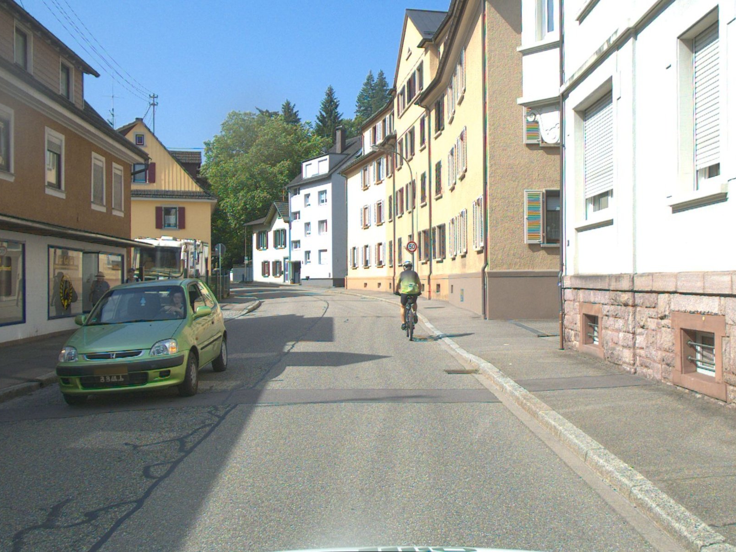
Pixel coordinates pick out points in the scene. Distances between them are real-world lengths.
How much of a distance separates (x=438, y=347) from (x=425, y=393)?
6141mm

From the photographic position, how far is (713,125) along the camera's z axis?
804 centimetres

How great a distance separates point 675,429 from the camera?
656 centimetres

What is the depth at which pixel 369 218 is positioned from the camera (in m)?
55.0

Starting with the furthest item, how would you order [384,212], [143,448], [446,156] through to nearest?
[384,212], [446,156], [143,448]

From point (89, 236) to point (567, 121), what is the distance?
11.5 metres

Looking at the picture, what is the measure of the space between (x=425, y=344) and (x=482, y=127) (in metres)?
9.85

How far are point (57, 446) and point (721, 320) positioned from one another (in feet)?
21.7

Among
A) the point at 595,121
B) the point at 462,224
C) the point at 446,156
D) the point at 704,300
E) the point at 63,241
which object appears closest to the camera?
the point at 704,300

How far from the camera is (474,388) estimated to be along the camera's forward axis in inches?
391

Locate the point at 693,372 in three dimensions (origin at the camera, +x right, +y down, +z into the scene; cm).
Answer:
(358, 101, 813)

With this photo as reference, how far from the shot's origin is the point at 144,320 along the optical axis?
9.98 m

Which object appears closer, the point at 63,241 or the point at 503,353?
the point at 503,353

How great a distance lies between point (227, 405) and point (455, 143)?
23855 mm

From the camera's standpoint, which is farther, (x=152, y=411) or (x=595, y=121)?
(x=595, y=121)

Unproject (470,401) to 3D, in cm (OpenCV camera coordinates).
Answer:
(124, 144, 892)

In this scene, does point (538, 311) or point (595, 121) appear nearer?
point (595, 121)

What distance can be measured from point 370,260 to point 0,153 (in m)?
39.7

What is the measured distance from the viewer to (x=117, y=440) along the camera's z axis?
7163 millimetres

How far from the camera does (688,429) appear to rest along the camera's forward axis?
650cm

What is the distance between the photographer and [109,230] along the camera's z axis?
22.6 metres

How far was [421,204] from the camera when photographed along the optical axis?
39.2 m

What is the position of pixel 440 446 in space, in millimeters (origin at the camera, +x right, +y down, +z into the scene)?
(646, 1451, 6617)
